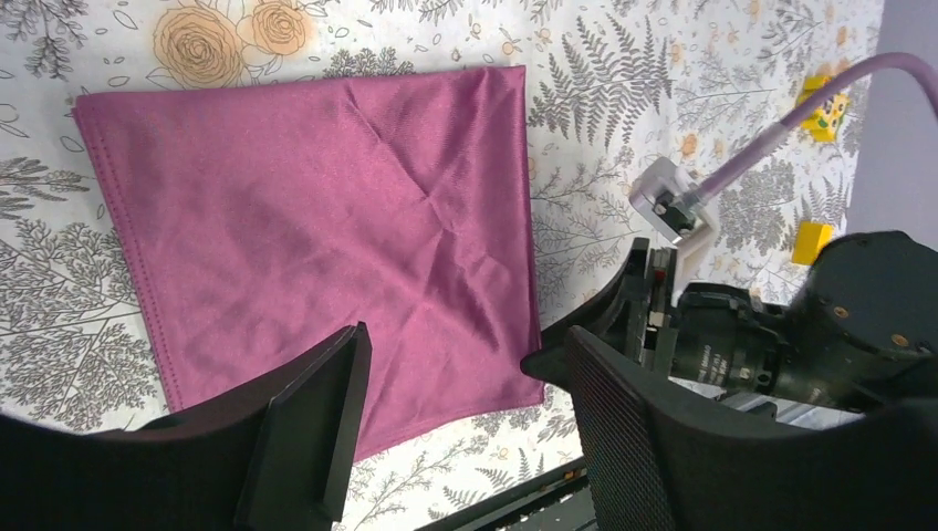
How distant is the cloth near (x=321, y=204) from the gripper fingertips?
0.167 metres

